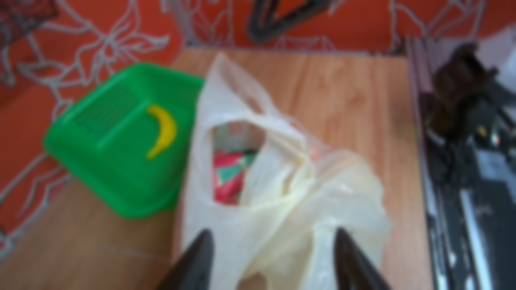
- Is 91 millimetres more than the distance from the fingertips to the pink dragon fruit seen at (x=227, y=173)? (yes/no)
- no
